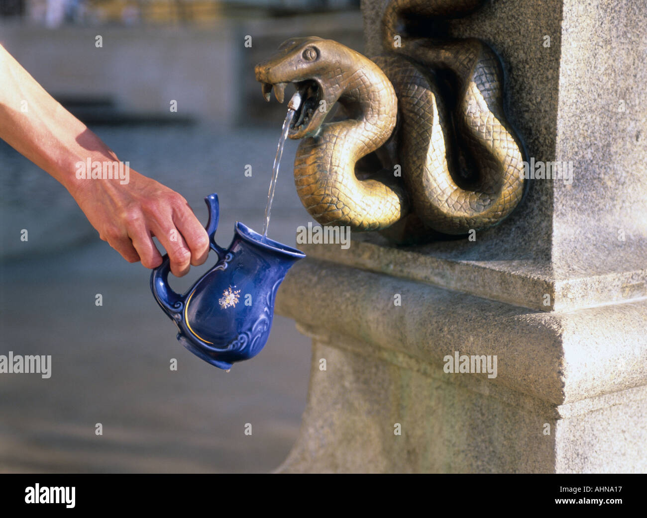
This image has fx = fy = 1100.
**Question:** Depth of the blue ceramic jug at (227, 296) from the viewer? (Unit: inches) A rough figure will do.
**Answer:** The camera is 36 in from the blue ceramic jug at (227, 296).

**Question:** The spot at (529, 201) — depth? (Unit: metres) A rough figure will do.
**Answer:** Around 1.02 m.

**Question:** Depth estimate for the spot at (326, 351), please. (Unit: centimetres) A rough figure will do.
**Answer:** It's 121 cm away.

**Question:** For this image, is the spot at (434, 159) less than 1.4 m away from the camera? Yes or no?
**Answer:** Yes

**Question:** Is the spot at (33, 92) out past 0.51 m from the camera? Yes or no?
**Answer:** Yes

